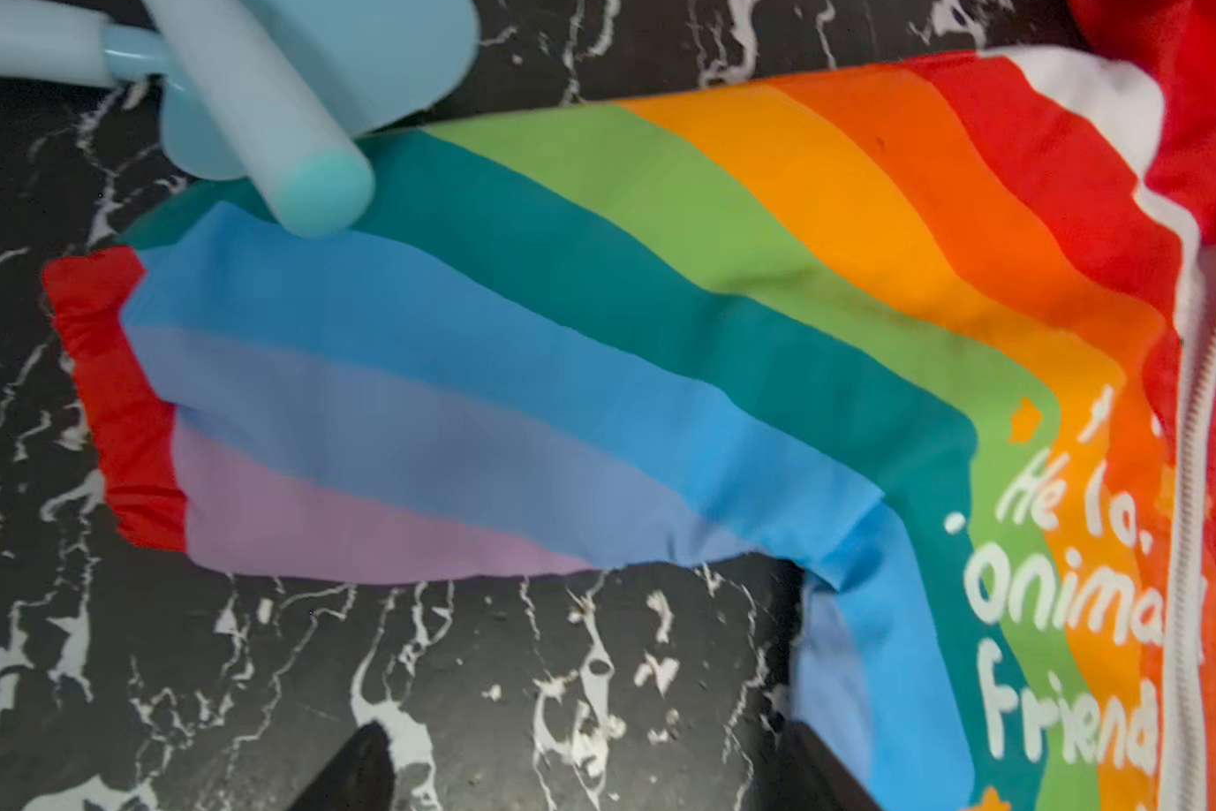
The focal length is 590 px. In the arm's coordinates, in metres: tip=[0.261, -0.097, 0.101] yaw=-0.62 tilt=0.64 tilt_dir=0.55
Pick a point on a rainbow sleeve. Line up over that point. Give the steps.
Rainbow sleeve: at (492, 378)
Where the gripper would land: (509, 629)
Error right in the image ~ -0.008 m
Error up in the image ~ 0.069 m
Image right, in the arm's axes = (cos(yaw), sin(yaw)) = (cos(-0.62), sin(-0.62)) = (0.814, -0.581)
Image up, in the arm's axes = (-sin(yaw), cos(yaw)) = (0.581, 0.814)
Move = error right * image right + error up * image up = -0.008 * (0.814, -0.581) + 0.069 * (0.581, 0.814) = (0.034, 0.061) m
Goal = tip + move = (0.261, -0.097) + (0.034, 0.061) = (0.295, -0.036) m
Distance to move = sqrt(0.034**2 + 0.061**2) = 0.070 m
Lined up to begin with (within 0.02 m)? 0.070 >= 0.02, so no
